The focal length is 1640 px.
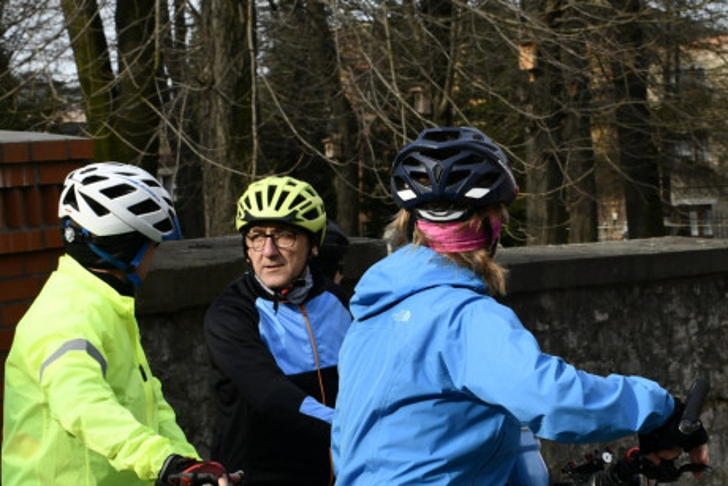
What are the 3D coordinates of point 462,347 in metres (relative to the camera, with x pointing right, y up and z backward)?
(0.18, -0.19, -2.96)

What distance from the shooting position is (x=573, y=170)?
713 inches

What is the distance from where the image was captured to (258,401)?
202 inches

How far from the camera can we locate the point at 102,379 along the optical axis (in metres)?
4.14

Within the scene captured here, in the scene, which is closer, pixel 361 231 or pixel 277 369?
pixel 277 369

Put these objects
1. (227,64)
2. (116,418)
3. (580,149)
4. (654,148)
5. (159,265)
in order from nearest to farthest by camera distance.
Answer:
(116,418) → (159,265) → (227,64) → (580,149) → (654,148)

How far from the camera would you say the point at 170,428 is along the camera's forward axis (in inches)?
184

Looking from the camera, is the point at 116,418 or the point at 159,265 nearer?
the point at 116,418

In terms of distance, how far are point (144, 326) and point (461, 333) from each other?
149 inches

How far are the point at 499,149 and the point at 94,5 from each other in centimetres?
1034

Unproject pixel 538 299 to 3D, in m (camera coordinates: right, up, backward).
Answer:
(0.95, -0.31, -8.89)

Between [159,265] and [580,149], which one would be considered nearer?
[159,265]

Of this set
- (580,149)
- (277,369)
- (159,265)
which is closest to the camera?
(277,369)

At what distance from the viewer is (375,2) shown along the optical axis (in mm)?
12327

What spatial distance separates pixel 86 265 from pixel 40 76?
361 inches

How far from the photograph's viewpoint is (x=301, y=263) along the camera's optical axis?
535 centimetres

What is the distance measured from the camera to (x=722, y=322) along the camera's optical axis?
1039cm

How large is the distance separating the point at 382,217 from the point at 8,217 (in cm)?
1953

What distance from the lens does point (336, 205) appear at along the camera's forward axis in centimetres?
2281

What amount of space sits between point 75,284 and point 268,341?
114 centimetres

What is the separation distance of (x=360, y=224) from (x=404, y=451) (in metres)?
18.3

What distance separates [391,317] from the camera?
3066 mm

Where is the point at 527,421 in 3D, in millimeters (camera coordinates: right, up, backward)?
(290, -317, -2887)
